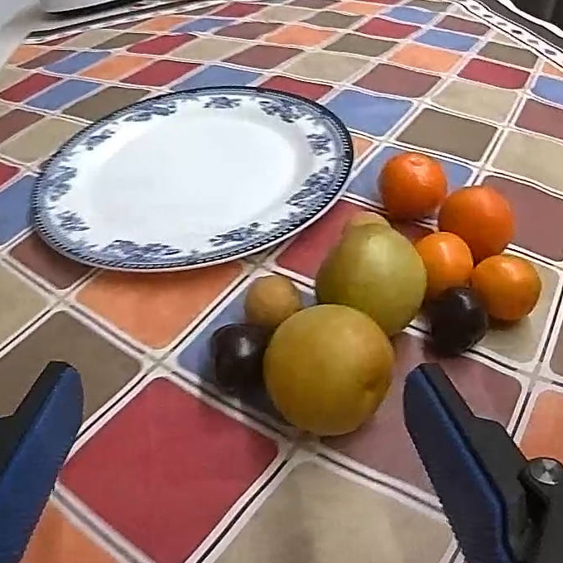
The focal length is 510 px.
Q1. If you set aside whichever of the yellow-green round fruit at x=329, y=362 and the small orange at x=411, y=183 is farther from the camera, is the small orange at x=411, y=183 what remains?
A1. no

Q2. In a depth map where nearer surfaces are rendered brighter, which of the small orange at x=411, y=183 or the yellow-green round fruit at x=329, y=362 would appear brighter?
A2. the yellow-green round fruit

Q3. Discarding the one that sits lower in the picture, which of the yellow-green round fruit at x=329, y=362 or the small orange at x=411, y=183 is kept?
A3. the small orange

